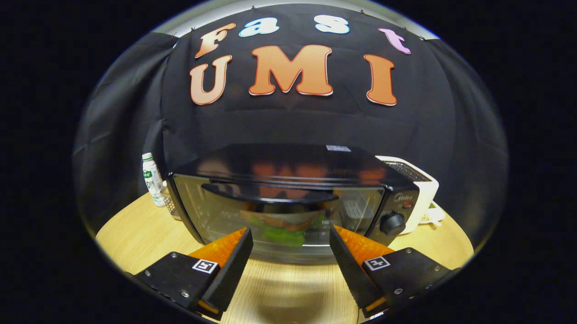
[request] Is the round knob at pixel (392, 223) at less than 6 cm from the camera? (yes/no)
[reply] No.
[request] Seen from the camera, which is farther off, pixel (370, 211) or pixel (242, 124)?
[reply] Pixel (242, 124).
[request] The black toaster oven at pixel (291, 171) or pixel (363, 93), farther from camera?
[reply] Pixel (363, 93).
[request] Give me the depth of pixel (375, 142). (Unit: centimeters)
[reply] Approximately 53.6 cm.
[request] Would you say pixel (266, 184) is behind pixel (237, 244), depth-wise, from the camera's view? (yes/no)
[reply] Yes.
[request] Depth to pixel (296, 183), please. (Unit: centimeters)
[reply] Approximately 13.2 cm.
